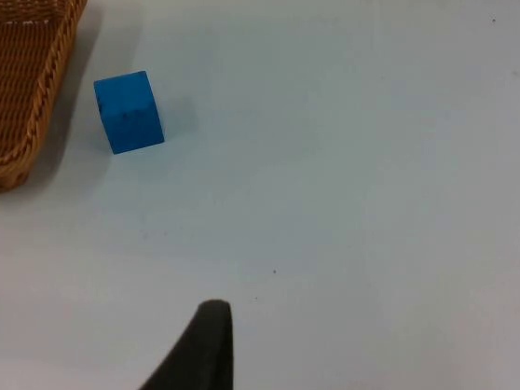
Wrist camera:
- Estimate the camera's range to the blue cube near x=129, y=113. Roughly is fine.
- 50 cm
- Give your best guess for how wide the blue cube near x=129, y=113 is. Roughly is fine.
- 5 cm
